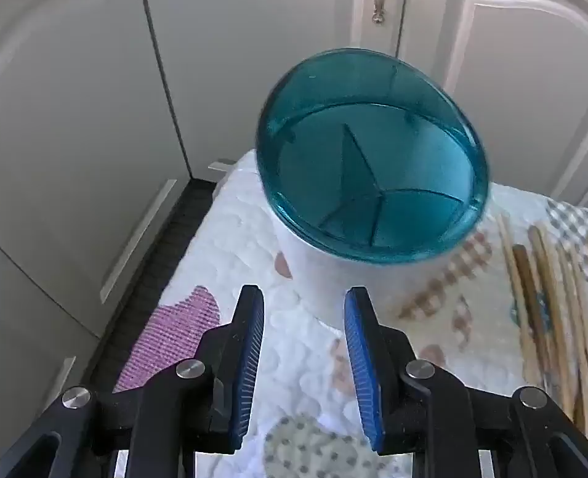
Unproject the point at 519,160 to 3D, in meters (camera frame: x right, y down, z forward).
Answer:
(0.424, -0.140, 0.610)

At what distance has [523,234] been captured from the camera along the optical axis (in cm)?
29.6

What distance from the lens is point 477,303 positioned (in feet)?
0.86

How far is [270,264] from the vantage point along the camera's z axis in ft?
0.95

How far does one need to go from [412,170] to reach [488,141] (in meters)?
0.49

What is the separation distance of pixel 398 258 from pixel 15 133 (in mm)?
507

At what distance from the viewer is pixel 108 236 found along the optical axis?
0.69 m

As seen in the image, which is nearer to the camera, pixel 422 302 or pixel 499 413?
pixel 499 413

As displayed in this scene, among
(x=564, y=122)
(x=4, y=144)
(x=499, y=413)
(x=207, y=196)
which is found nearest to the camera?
(x=499, y=413)

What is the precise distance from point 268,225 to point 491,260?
0.620ft

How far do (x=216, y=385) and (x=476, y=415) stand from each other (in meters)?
0.06

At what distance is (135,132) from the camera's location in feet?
2.24

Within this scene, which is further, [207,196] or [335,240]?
[207,196]

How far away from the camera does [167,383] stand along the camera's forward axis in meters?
0.08

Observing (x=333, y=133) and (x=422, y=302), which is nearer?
(x=333, y=133)

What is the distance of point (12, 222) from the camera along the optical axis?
432 mm

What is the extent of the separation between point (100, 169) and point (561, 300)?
69.5 cm

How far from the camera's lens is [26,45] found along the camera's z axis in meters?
0.36

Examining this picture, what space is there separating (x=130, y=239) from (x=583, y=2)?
0.94 metres

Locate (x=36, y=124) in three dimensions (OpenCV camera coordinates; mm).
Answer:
(-369, -154, 432)

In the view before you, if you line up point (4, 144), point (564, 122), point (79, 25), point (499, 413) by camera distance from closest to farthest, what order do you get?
point (499, 413)
point (4, 144)
point (79, 25)
point (564, 122)

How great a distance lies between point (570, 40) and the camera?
395 millimetres

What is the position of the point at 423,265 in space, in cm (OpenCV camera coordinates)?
(5.9, 1.3, 16.6)
